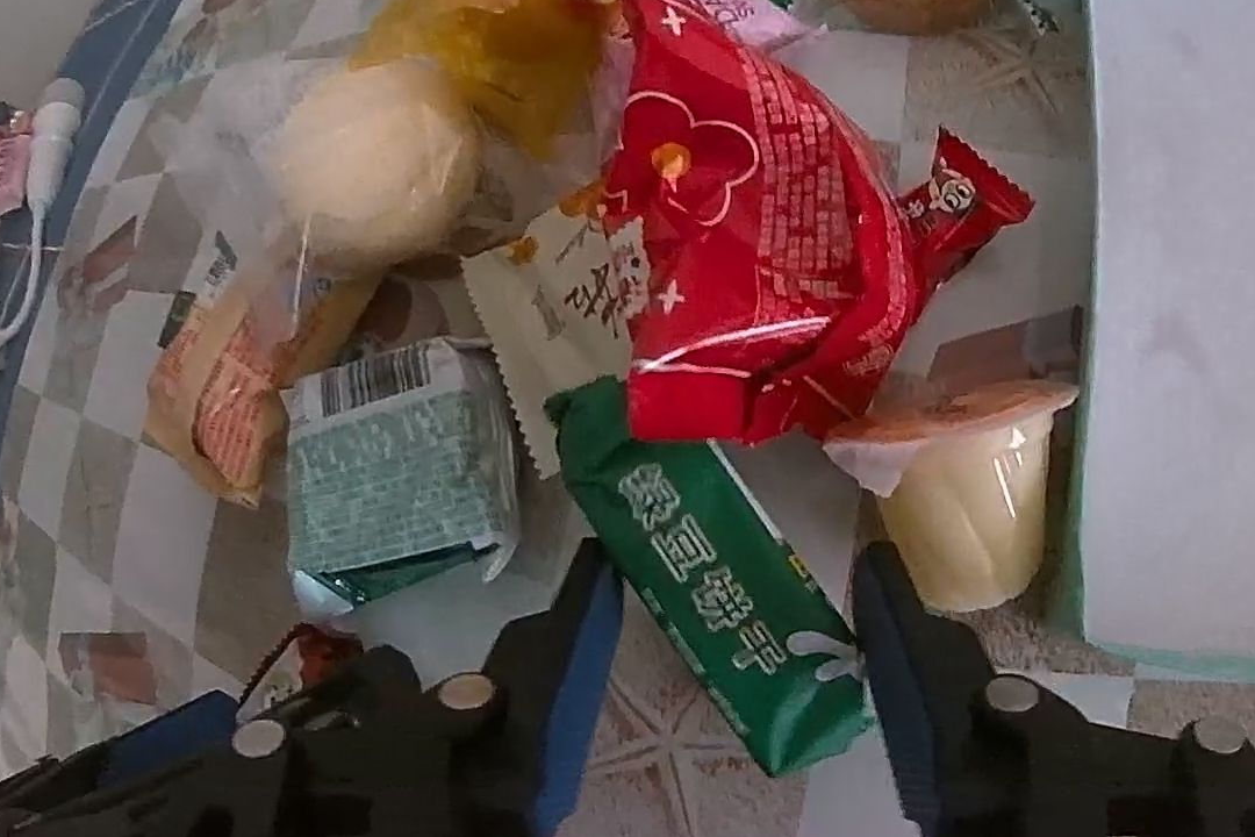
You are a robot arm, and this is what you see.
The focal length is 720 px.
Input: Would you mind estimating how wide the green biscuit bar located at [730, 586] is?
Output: 2.3 cm
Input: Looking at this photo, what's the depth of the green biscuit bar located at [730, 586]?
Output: 10.6 cm
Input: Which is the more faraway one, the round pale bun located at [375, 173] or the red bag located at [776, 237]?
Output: the round pale bun
